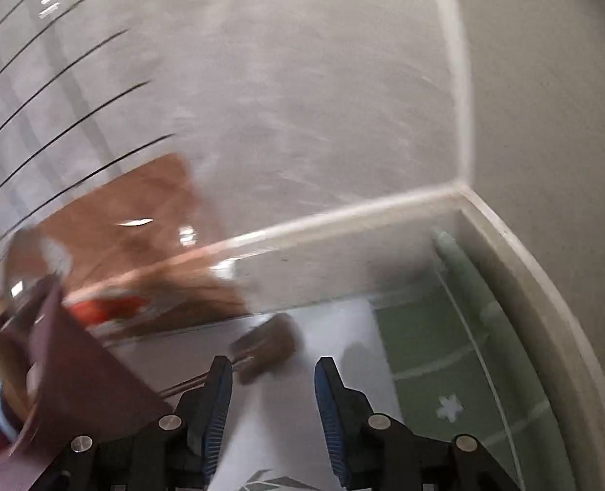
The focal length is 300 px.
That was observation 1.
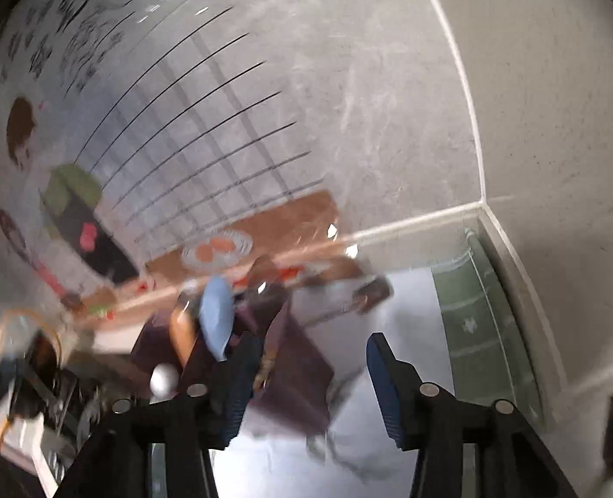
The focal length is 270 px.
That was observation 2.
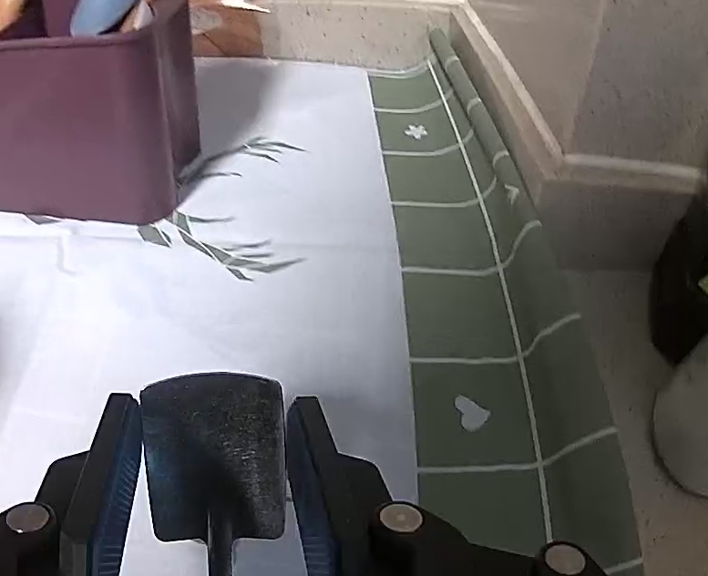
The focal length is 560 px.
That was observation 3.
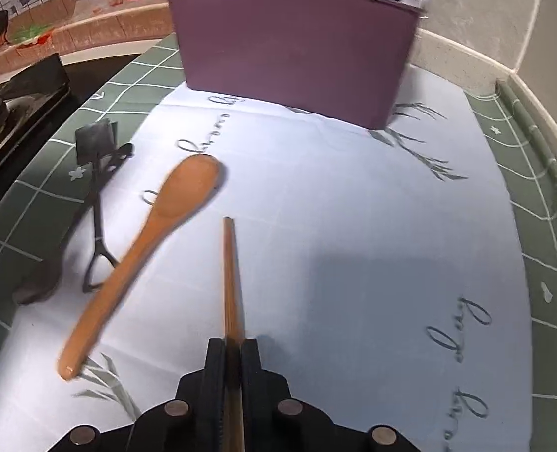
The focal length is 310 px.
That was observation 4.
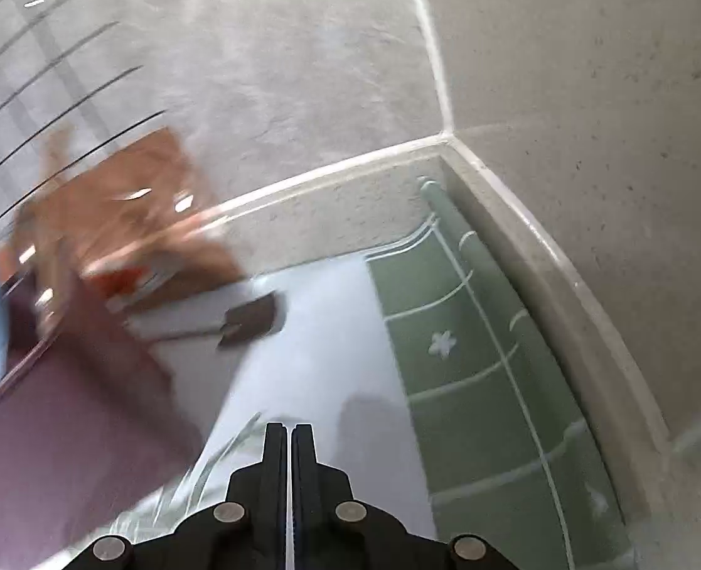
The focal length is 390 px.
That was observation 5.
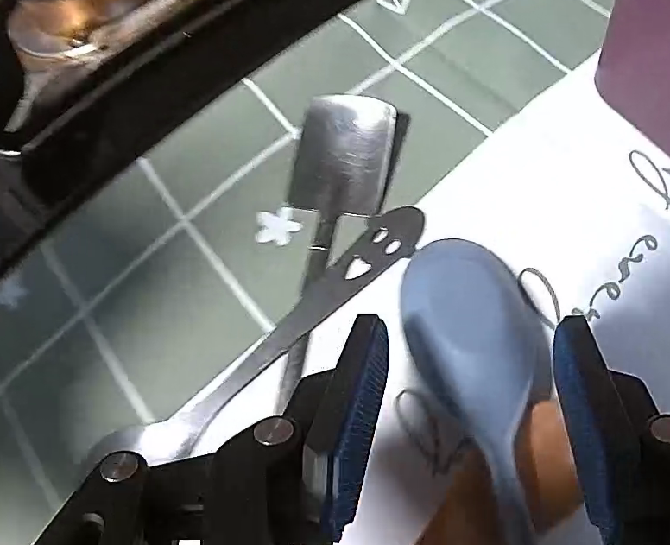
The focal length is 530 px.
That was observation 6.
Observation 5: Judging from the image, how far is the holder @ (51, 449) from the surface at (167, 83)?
19.9 centimetres
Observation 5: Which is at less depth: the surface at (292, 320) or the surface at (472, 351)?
the surface at (472, 351)
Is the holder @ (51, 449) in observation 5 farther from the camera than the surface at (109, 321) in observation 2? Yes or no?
no
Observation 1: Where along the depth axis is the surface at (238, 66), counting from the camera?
11.9 centimetres
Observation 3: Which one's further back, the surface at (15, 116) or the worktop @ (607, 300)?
the worktop @ (607, 300)
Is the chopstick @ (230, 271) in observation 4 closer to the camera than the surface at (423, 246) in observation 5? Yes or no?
yes
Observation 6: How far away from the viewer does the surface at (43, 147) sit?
20.0 centimetres
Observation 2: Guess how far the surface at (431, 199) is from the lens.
24.2 centimetres
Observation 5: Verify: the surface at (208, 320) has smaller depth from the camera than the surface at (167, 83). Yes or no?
no
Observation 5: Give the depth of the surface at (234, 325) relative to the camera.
23.7 centimetres
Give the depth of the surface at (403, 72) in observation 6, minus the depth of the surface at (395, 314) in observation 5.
-3.0 centimetres
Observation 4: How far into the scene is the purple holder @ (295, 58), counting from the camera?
19.7 centimetres
